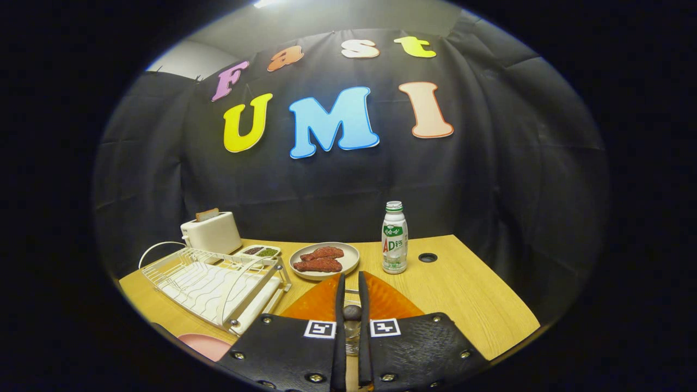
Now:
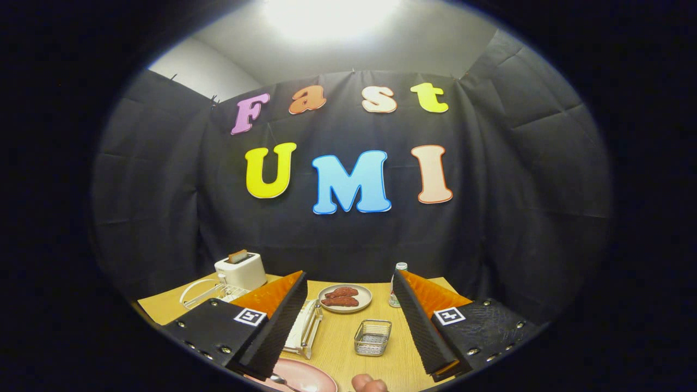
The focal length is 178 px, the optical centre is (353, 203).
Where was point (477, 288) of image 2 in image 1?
[495, 252]
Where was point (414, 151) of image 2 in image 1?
[402, 87]
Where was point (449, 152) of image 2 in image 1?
[442, 88]
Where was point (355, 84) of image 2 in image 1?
[334, 40]
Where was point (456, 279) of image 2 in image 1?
[469, 239]
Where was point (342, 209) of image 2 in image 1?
[322, 149]
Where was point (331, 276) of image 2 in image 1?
[315, 235]
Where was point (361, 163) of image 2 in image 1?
[342, 99]
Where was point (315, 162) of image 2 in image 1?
[292, 107]
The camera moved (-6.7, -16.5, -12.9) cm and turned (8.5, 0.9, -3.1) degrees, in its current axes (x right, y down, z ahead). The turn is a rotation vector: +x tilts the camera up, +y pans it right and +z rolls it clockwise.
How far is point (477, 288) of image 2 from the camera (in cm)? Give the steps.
In image 1: (495, 252)
Lens distortion: too large to triangulate
Depth by eye ≈ 66.5 cm
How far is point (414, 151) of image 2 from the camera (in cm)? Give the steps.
In image 1: (402, 87)
Lens distortion: too large to triangulate
Depth by eye ≈ 75.5 cm
